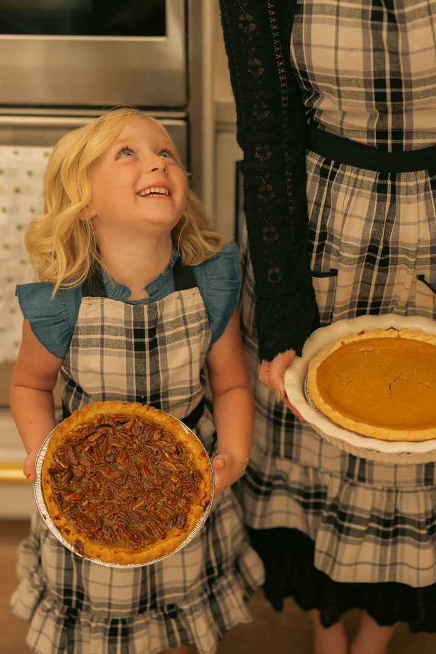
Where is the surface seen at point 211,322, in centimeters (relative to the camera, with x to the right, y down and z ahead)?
(-1, -1, 105)

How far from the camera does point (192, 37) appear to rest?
47.0 inches

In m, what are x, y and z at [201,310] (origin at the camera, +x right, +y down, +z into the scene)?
(-0.03, -0.03, 1.04)

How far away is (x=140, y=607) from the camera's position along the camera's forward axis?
1087mm

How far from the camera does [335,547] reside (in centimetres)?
115

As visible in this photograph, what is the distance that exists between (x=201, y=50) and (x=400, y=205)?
608mm

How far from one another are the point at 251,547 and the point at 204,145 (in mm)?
979

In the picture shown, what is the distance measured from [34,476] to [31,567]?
1.42 ft

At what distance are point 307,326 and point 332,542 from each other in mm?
496

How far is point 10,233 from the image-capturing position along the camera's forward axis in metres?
1.31

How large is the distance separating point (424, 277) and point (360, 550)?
590 millimetres

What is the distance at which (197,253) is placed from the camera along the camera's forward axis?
1085mm

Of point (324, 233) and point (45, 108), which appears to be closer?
point (324, 233)

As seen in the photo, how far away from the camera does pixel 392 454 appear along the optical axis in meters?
0.80

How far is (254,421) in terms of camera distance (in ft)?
3.61

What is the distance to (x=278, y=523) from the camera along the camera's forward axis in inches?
48.7

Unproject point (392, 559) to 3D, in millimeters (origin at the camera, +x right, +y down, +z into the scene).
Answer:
(368, 491, 1137)

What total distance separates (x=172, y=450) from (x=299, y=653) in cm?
79

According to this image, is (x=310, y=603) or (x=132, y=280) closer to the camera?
(x=132, y=280)

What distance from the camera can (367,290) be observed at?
1022 mm

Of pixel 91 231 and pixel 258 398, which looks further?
pixel 258 398
